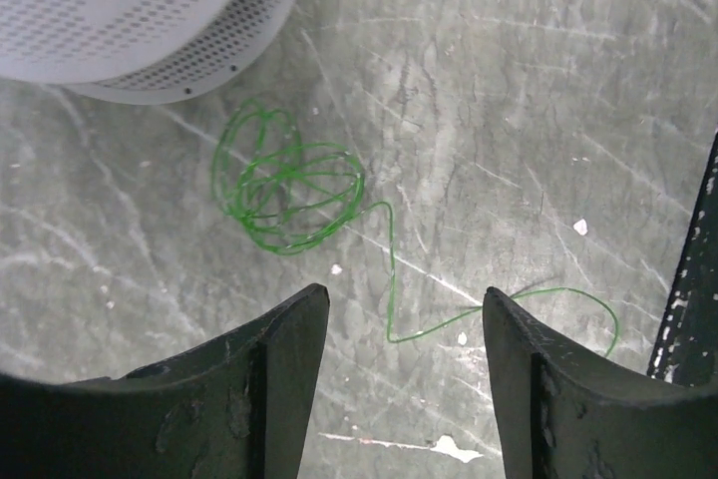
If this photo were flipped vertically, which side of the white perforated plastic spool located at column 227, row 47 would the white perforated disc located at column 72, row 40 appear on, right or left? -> left
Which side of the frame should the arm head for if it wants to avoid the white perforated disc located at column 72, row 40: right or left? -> right
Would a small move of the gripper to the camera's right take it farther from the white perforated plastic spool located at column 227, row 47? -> yes
